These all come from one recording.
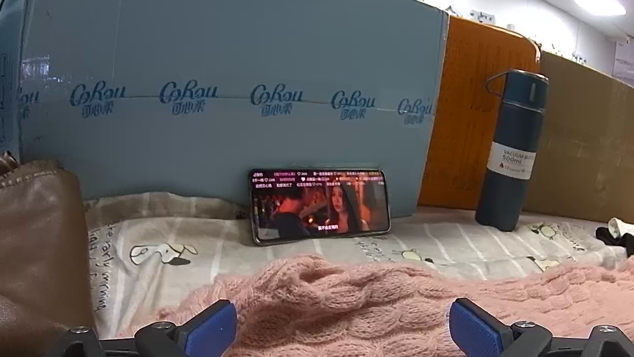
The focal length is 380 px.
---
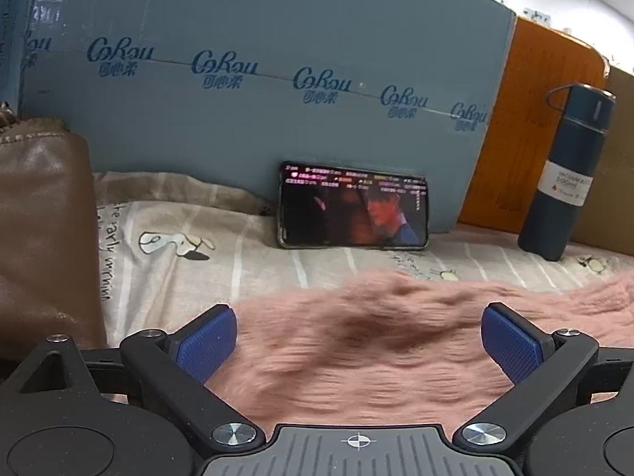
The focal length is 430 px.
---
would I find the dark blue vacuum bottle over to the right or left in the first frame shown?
Right
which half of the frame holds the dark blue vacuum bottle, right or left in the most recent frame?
Right
